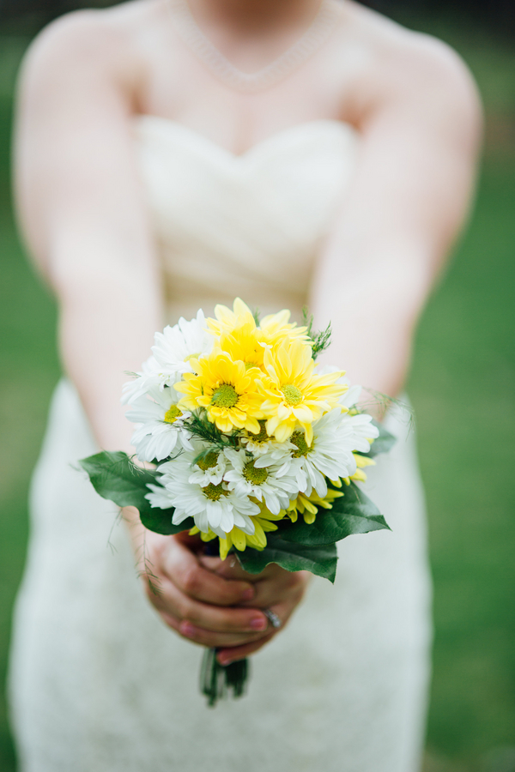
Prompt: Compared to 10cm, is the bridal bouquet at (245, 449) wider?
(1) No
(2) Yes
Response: 2

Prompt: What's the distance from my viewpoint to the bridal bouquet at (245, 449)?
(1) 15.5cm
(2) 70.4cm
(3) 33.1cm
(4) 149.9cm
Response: 2

